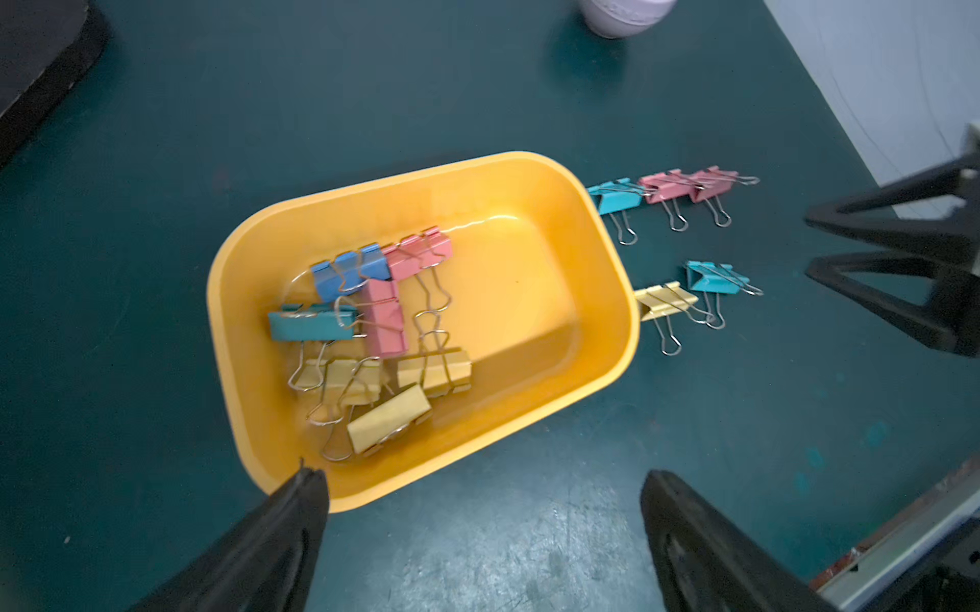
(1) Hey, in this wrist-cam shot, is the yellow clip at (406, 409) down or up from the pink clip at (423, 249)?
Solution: Down
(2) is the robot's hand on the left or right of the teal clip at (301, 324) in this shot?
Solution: Right
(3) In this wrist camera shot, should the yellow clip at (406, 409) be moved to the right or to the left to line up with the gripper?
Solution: Right
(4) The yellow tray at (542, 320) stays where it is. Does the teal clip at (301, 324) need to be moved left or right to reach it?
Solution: Right
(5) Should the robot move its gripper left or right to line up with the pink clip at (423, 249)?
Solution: Left
